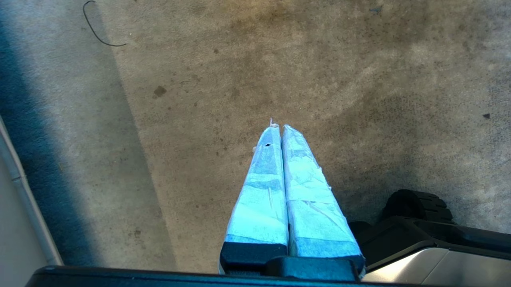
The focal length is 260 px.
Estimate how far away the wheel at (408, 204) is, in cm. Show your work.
Real size ≈ 10.7 cm
Edge pixels: (387, 203), (446, 208)
Size in pixels = √((446 − 387)² + (208 − 203)²) = 59 px
Depth = focal length × real size / size in pixels = 260 × 10.7 / 59 = 47.2 cm
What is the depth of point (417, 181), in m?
0.56
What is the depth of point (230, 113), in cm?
52.8
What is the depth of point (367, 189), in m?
0.56
